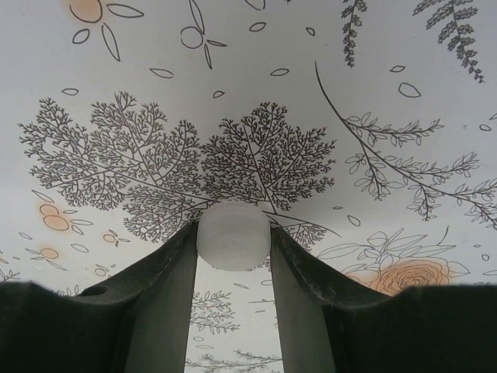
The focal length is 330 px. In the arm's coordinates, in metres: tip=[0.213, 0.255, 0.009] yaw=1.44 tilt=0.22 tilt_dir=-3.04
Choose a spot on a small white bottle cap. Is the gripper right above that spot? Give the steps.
Small white bottle cap: pixel (234, 234)
Where the gripper would land: (233, 232)
Gap right in the image: about 0.001 m
Gap up in the image: about 0.010 m
Image right, in the arm's axes = (cos(yaw), sin(yaw)) = (cos(1.44), sin(1.44)) = (0.130, 0.991)
Image up, in the arm's axes = (-sin(yaw), cos(yaw)) = (-0.991, 0.130)
Move = gap right * image right + gap up * image up = 0.001 * (0.130, 0.991) + 0.010 * (-0.991, 0.130) = (-0.010, 0.002) m
Target = tip + move = (0.213, 0.255) + (-0.010, 0.002) = (0.203, 0.257) m
Distance to move = sqrt((-0.010)^2 + 0.002^2) = 0.010 m
Lined up (within 0.02 m)? 0.010 < 0.02, so yes
